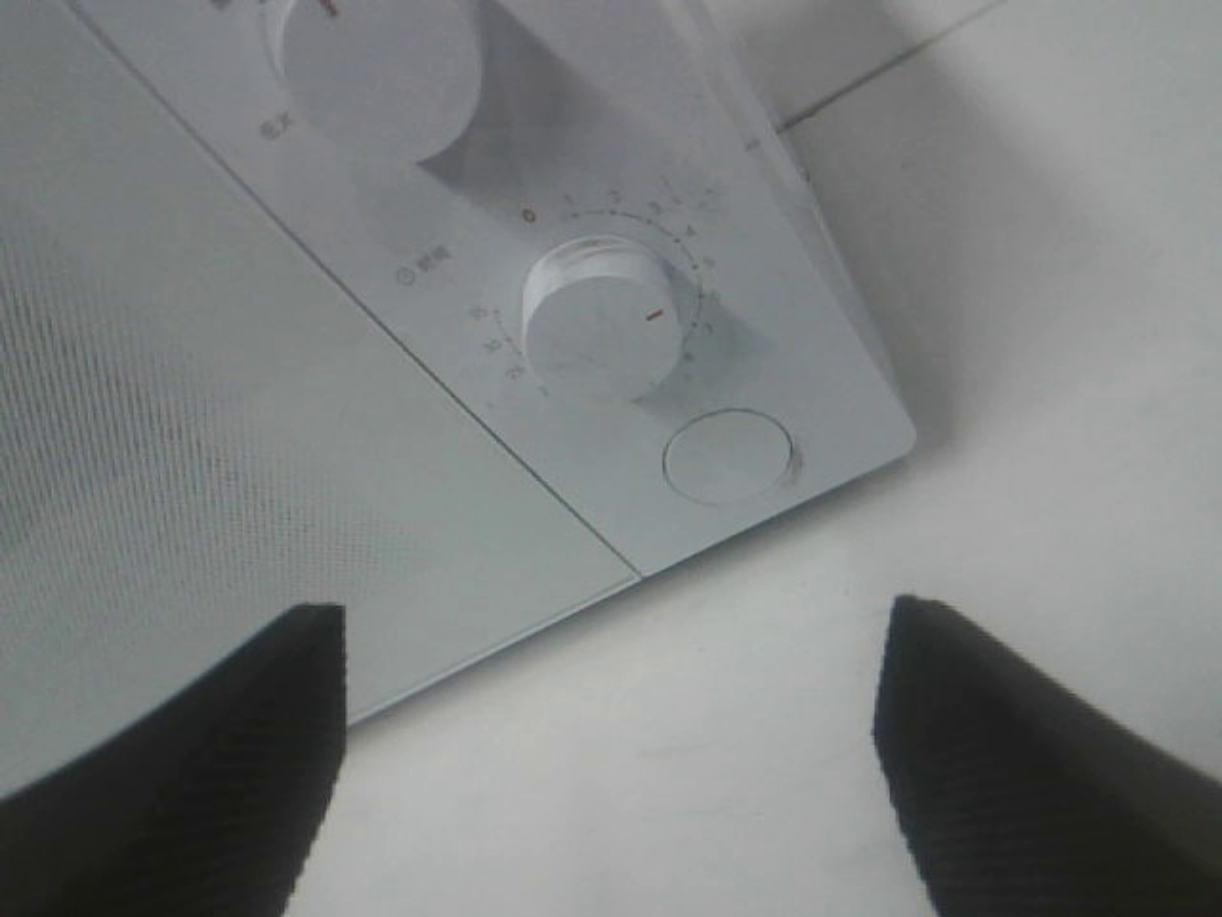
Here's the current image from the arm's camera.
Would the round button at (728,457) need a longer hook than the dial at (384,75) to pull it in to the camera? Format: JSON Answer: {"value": "yes"}
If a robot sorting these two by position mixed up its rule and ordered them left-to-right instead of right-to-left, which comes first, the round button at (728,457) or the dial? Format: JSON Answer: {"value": "the dial"}
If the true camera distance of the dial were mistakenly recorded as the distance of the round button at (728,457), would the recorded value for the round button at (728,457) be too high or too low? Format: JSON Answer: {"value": "too low"}
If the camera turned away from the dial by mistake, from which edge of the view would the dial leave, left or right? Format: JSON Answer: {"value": "left"}
